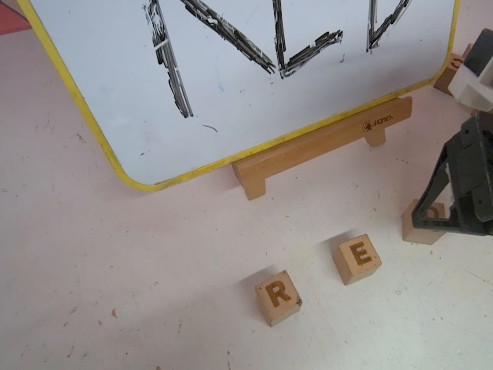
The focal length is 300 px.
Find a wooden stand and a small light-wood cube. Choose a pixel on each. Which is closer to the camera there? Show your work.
Wooden stand: pixel (366, 125), depth ≈ 28.5 cm
Small light-wood cube: pixel (280, 302), depth ≈ 23.7 cm
Depths: 23.7 < 28.5
Closer to the camera: small light-wood cube
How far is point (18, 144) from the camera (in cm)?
32.1
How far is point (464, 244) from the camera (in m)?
0.301
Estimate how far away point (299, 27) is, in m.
0.236
